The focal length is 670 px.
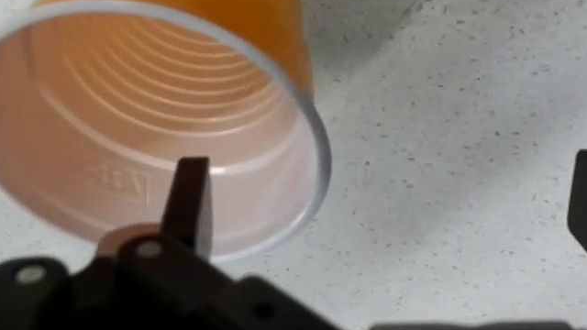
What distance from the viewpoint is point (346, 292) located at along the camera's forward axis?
0.417m

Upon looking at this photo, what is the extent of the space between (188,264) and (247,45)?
0.162 feet

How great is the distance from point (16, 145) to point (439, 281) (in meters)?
0.282

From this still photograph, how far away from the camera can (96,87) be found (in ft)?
0.680

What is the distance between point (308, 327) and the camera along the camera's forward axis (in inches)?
3.48

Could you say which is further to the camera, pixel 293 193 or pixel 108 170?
pixel 108 170

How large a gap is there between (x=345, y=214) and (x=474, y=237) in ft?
0.231

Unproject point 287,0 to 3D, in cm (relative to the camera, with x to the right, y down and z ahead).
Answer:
(-0.2, -4.3, 17.3)

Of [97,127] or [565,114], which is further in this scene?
[565,114]

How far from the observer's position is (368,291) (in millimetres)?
413

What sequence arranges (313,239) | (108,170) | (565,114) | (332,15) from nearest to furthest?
(108,170) → (332,15) → (565,114) → (313,239)

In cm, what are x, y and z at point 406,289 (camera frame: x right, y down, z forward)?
(6.7, 7.3, 40.8)

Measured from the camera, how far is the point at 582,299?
400 mm

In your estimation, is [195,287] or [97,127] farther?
[97,127]

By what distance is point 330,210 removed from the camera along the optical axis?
361 mm

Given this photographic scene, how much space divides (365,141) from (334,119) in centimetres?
2.0

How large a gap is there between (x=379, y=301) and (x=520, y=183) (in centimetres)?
12.8

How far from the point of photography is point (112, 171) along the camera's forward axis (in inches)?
8.11

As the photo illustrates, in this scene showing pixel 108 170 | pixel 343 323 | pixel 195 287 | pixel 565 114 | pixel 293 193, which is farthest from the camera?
pixel 343 323

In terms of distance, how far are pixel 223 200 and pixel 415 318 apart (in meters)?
0.261

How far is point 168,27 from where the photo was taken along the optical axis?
0.754 ft

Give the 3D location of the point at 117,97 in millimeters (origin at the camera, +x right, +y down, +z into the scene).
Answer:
(-57, -22, 213)

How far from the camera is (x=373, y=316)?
43.4 cm
